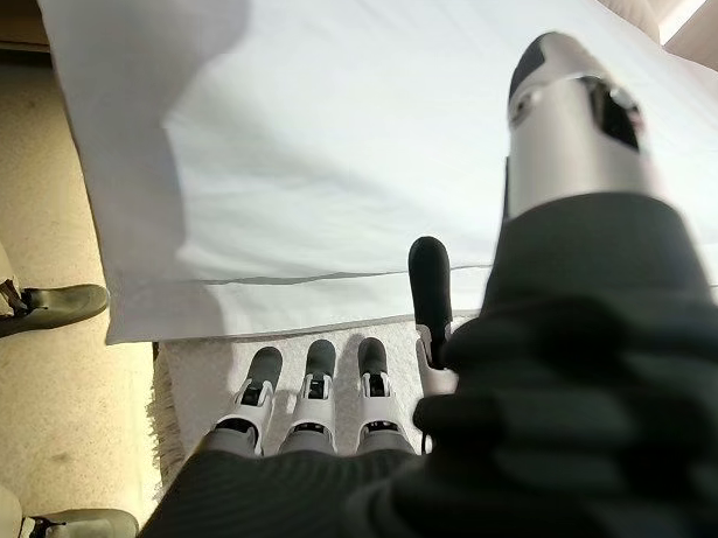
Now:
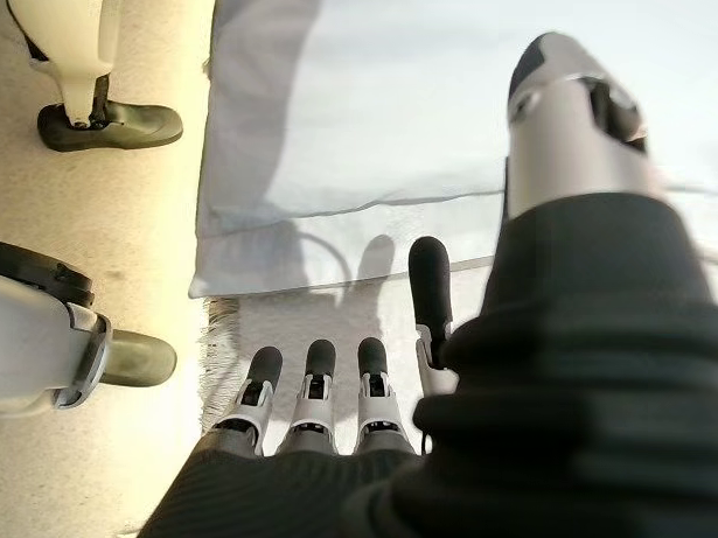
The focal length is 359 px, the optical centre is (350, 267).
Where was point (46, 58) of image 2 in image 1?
out of view
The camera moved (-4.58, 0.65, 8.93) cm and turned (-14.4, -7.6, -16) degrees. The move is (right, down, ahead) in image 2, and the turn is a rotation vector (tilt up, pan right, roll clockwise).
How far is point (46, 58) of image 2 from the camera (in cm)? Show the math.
Same point in image 1: out of view, so can't triangulate
Depth ≈ 41.3 cm
